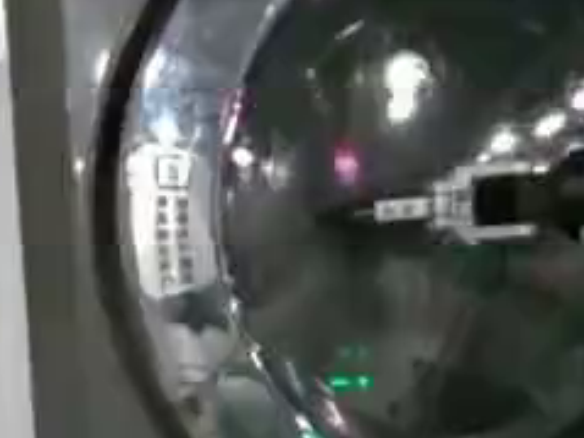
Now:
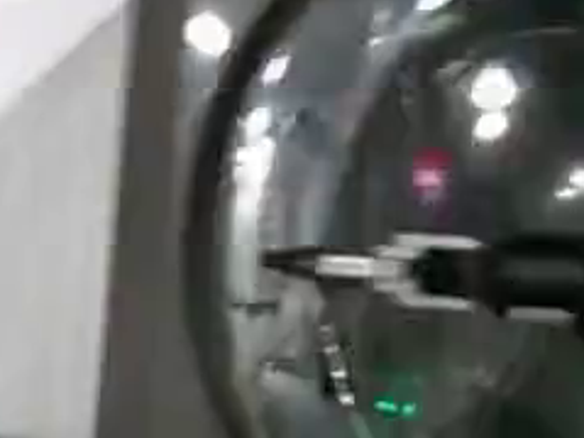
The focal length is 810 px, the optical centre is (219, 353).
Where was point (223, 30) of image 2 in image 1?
[101, 48]
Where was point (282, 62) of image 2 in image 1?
[162, 70]
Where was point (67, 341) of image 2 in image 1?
[8, 385]
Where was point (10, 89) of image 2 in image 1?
out of view
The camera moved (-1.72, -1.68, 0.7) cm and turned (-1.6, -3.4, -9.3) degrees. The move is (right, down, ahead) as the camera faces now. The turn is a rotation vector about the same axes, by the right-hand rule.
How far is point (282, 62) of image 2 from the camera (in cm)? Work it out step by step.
In image 1: (162, 70)
Lens distortion: small
Without the rotation = (162, 70) rotated by (1.6, 3.4, 9.3) degrees = (258, 43)
Disparity in x = 258 - 282 = -24 px
Pixels from centre = 258 - 219 = 39 px
Depth = (focal length * move right - pixels from centre * move ahead) / disparity = (810 * (-1.72) - 39 * 0.7) / (-24) = (-1393.2 - 27.3) / (-24) = -1420.5 / (-24) = 59.2 cm
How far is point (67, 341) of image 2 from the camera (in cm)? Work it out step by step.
In image 1: (8, 385)
Lens distortion: small
Without the rotation = (8, 385) rotated by (1.6, 3.4, 9.3) degrees = (58, 332)
Disparity in x = 58 - 67 = -9 px, too small to triangulate
Estimated depth ~ 135.6 cm
